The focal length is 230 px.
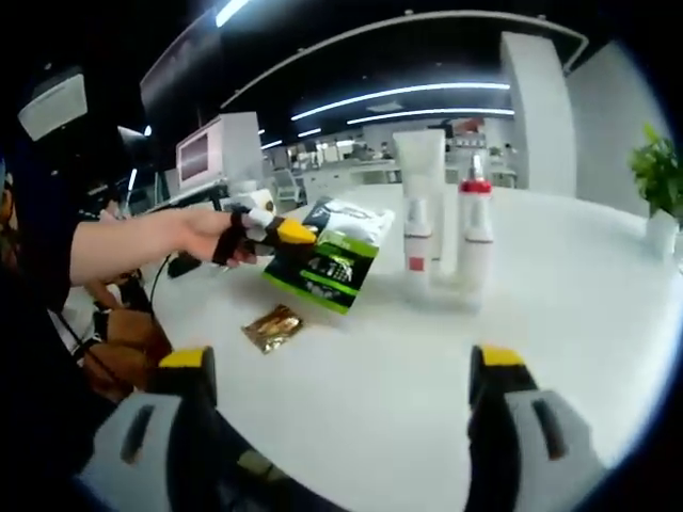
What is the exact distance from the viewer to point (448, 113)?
3591 mm

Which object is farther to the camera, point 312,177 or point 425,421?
point 312,177

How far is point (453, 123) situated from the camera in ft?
11.971

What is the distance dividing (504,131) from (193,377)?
5.339 meters

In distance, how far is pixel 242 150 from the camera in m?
3.618

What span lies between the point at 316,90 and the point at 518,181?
3851mm

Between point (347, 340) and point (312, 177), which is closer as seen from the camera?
point (347, 340)

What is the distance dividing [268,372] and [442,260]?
0.280m

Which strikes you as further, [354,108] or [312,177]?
[354,108]

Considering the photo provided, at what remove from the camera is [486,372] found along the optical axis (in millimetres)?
69

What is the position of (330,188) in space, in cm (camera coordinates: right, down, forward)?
(-13.3, -85.8, 288.0)

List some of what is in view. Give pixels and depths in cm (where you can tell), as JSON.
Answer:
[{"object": "tube", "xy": [419, 192]}, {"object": "gold sachet", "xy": [274, 326], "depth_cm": 23.7}, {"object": "white worktop", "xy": [555, 288]}, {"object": "green pouch", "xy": [331, 256], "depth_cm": 26.1}]

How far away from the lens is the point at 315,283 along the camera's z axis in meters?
0.241

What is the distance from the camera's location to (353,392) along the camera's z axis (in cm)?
15.2

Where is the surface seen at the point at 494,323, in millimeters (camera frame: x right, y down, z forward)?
(158, 72, 182)

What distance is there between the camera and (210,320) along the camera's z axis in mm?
259

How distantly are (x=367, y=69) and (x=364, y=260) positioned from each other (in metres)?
4.195

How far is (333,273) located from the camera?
0.246m
